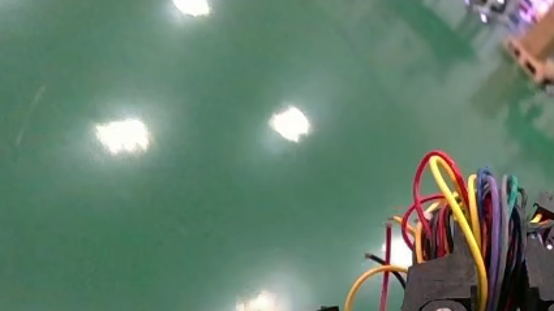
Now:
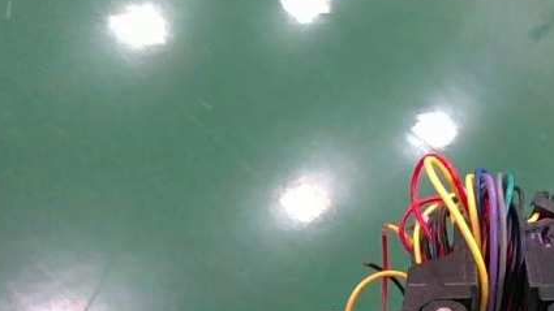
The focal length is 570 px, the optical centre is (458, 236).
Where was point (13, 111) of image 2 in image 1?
[6, 228]
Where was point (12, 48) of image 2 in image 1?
[16, 172]
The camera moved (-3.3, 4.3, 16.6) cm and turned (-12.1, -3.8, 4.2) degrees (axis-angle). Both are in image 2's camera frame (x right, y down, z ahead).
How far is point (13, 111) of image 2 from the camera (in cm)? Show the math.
In image 1: (6, 228)
Lens distortion: too large to triangulate
Depth by eye ≈ 123.0 cm
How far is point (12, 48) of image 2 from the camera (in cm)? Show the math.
In image 1: (16, 172)
Lens distortion: too large to triangulate
Depth by eye ≈ 130.4 cm
